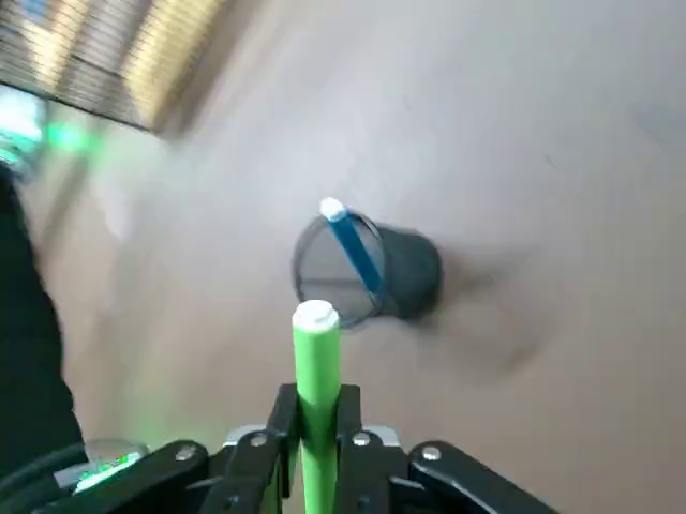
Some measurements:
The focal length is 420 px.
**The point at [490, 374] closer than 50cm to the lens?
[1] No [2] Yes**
[2]

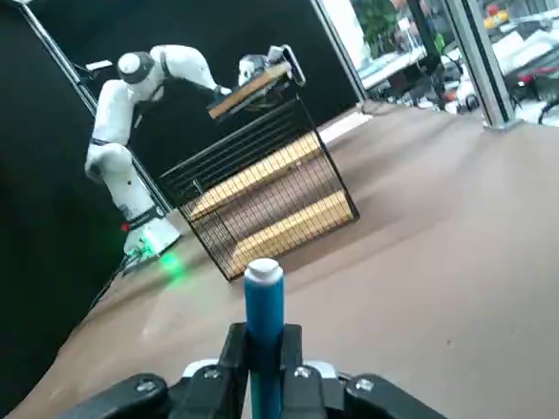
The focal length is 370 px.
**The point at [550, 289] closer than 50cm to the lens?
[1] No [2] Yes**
[2]

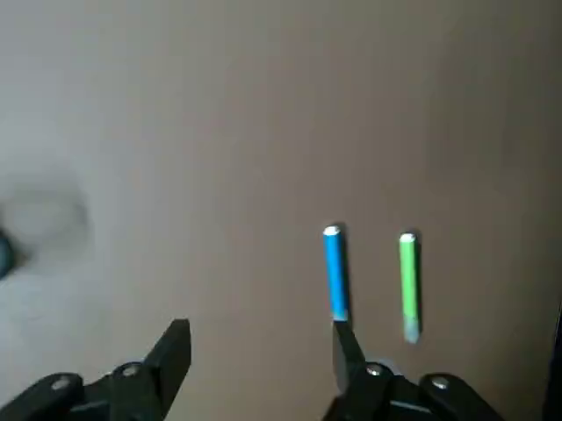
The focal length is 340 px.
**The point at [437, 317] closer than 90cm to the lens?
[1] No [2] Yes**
[2]

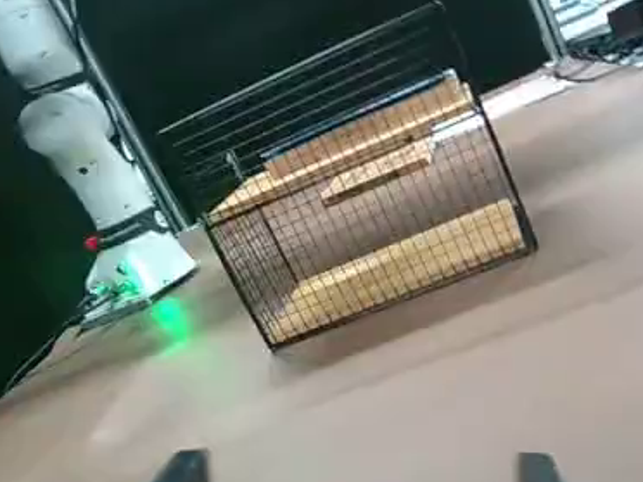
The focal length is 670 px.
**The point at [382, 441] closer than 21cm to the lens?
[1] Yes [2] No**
[2]

